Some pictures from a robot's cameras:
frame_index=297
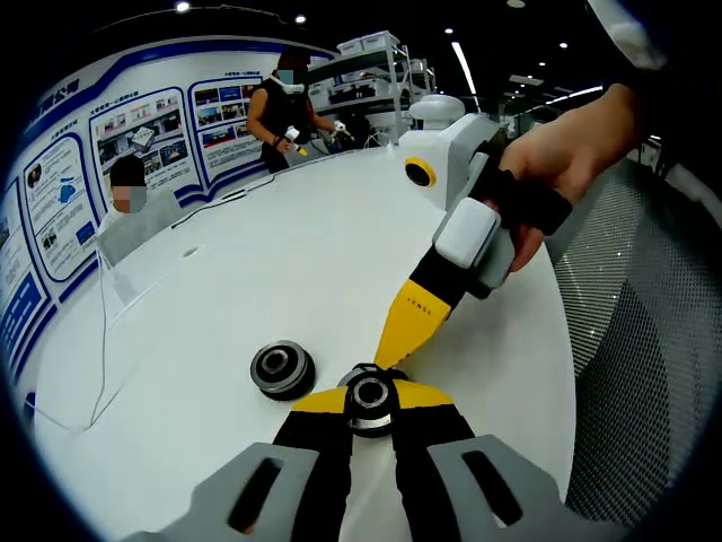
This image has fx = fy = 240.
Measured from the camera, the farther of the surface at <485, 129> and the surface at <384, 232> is the surface at <384, 232>.
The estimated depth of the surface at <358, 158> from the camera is 105.7 centimeters.
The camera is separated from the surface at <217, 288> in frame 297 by 26.8 centimeters.
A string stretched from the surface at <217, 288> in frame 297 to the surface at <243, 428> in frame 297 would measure 20.5 centimeters.
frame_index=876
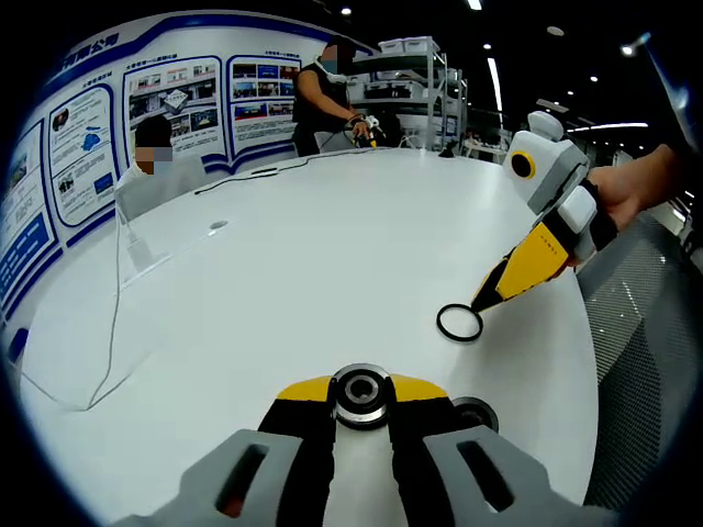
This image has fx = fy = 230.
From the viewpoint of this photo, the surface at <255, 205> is 47.4 centimeters away.
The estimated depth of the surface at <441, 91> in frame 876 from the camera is 198.5 centimeters.
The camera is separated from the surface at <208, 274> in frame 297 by 30.2 centimeters.
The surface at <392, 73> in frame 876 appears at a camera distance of 271.1 centimeters.
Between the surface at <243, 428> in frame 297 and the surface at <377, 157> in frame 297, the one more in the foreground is the surface at <243, 428> in frame 297.
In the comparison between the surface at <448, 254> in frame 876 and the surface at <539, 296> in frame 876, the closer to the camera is the surface at <539, 296> in frame 876.
